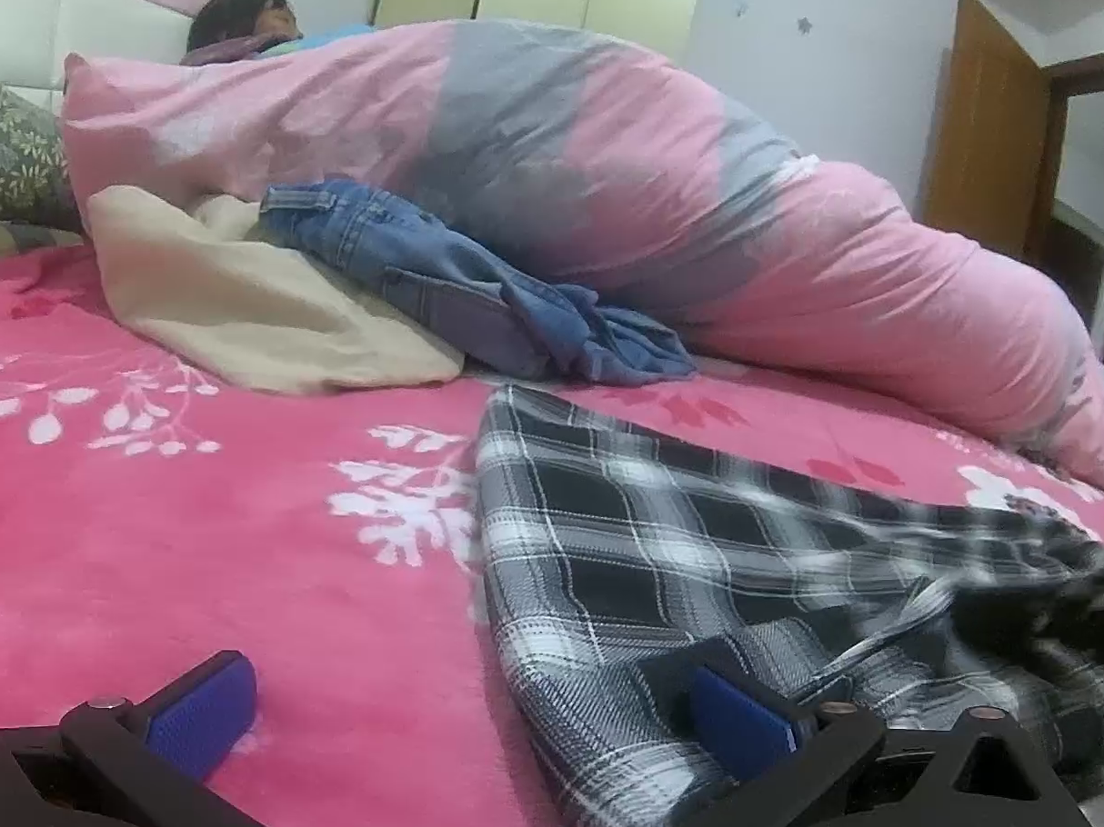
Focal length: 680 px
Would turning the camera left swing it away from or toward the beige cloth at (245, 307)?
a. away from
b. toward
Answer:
b.
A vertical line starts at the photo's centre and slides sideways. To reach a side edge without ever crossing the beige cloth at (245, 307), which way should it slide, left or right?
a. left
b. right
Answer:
b.
